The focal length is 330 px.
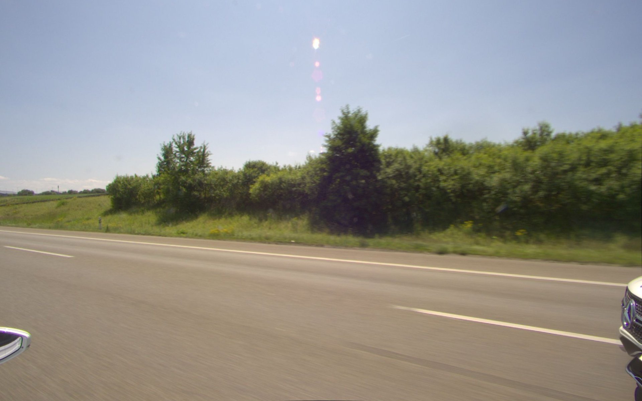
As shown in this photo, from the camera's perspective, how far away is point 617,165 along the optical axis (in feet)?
49.1

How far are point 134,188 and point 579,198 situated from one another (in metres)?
40.6

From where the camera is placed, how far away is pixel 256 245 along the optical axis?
14.4 m

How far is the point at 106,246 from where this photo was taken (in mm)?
13656

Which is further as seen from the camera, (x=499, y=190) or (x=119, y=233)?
(x=119, y=233)

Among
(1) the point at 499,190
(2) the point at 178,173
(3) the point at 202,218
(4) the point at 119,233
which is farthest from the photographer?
(2) the point at 178,173

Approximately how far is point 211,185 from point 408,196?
61.6 feet

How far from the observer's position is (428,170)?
1943 cm

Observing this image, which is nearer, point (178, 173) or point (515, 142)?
point (515, 142)

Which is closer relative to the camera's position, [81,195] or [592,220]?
[592,220]

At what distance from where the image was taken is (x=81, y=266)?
8.68 m

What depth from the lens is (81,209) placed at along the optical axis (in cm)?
4451

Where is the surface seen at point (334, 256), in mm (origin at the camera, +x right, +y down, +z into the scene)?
(427, 1579, 10791)

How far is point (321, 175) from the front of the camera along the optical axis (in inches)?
885

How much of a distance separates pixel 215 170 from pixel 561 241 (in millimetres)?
27157

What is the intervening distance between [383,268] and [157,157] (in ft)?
125

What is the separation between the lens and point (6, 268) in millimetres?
8387

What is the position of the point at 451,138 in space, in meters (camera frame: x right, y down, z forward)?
(9.34, -4.69, 23.61)

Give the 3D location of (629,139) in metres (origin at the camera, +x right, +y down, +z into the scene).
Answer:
(16.98, -3.58, 18.09)

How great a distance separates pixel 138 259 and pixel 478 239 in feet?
45.9

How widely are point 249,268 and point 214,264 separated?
1266 mm

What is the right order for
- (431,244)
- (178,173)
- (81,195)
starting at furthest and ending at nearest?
(81,195), (178,173), (431,244)

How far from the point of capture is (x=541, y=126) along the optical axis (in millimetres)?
20477
